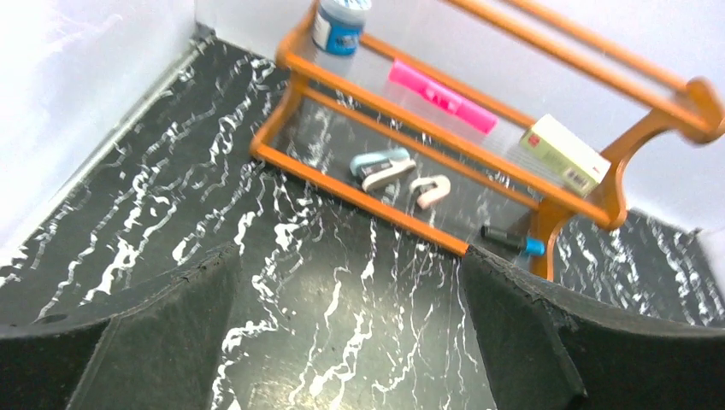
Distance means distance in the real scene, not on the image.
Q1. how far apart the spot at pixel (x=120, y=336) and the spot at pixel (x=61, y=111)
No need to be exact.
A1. Looks like 48 cm.

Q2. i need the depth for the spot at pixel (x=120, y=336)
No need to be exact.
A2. Its depth is about 7 cm.

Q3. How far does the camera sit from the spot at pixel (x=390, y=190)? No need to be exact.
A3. About 59 cm from the camera.

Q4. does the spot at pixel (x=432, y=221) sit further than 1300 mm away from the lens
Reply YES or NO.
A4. NO

